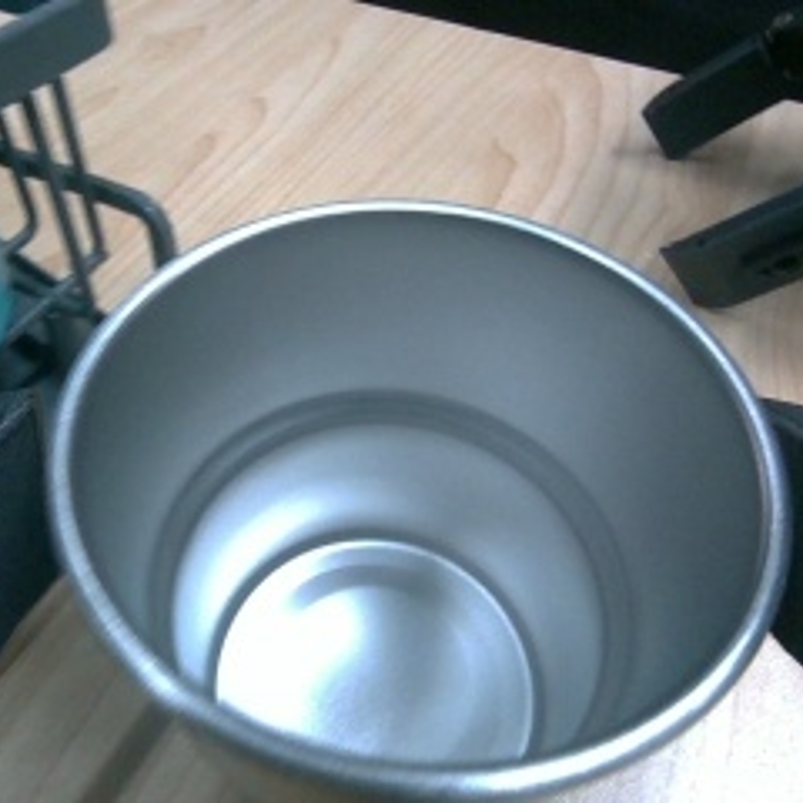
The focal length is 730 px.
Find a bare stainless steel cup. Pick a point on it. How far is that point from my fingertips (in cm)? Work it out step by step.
Where the fingertips would meet: pixel (376, 450), depth ~ 11.4 cm
Bare stainless steel cup: pixel (419, 493), depth ~ 13.5 cm
Forward = object depth - fingertip depth = 13.5 - 11.4 = 2.1 cm
Right of the fingertips ~ 1.0 cm
Down from the fingertips ~ 0.9 cm
Total distance = sqrt(forward**2 + right**2 + down**2) = sqrt(2.1**2 + 1.0**2 + 0.9**2) = 2.5 cm
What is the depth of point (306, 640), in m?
0.135
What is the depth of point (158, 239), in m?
0.148
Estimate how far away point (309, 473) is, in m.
0.131
